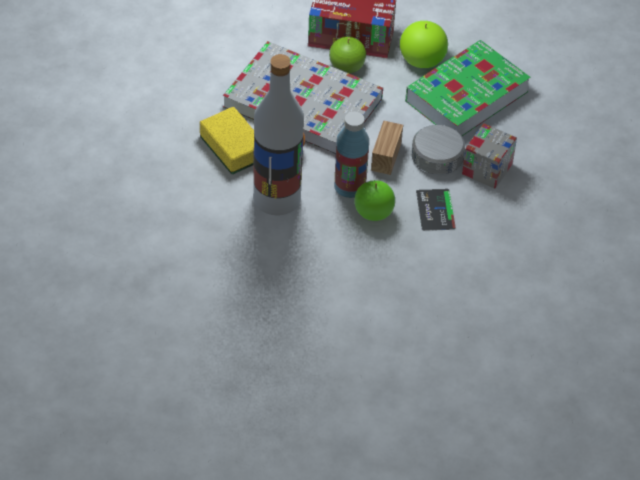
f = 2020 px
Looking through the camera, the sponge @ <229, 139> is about 3.2 m away.
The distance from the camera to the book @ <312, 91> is 3.3 m.
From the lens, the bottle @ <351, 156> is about 3.1 m away.
